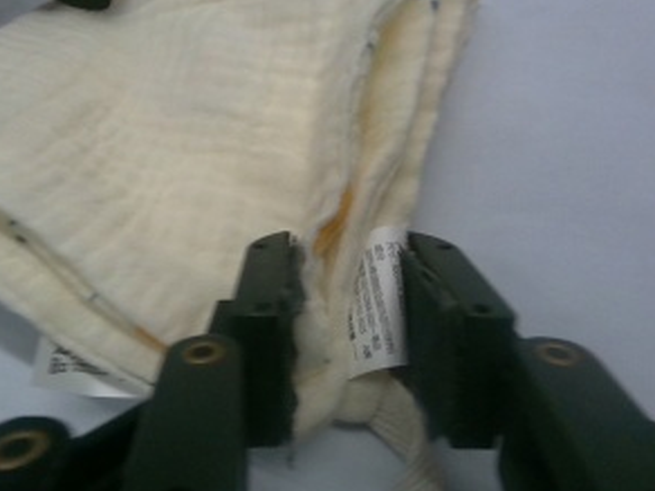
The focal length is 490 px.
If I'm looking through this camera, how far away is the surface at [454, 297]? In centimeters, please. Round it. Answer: 7
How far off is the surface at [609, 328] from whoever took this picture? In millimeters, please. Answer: 108
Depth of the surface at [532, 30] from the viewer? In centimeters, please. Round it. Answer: 16
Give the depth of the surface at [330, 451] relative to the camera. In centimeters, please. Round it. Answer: 9
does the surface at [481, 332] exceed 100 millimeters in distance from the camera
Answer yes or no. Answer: no
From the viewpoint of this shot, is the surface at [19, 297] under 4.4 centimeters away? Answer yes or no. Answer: no
